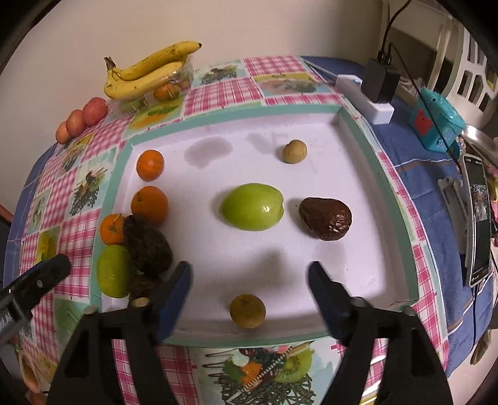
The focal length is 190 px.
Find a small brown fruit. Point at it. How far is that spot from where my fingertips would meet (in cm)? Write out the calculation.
Where the fingertips would meet: at (249, 266), depth ≈ 12.9 cm
Small brown fruit: at (294, 151), depth ≈ 17.7 cm
Ahead = object depth - fingertip depth = 17.7 - 12.9 = 4.8 cm
Right of the fingertips ≈ 4.5 cm
Down from the fingertips ≈ -9.8 cm
Straight-line distance = sqrt(ahead^2 + right^2 + down^2) = sqrt(4.8^2 + 4.5^2 + (-9.8)^2) = 11.8 cm
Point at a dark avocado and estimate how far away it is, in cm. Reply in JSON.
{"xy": [325, 218], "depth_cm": 13.4}
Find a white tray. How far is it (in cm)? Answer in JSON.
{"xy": [311, 131], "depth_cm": 20.9}
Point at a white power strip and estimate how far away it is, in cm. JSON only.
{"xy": [378, 111], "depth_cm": 20.0}
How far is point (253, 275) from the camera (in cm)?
14.9
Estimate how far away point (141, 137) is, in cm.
21.3
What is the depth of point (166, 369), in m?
0.12
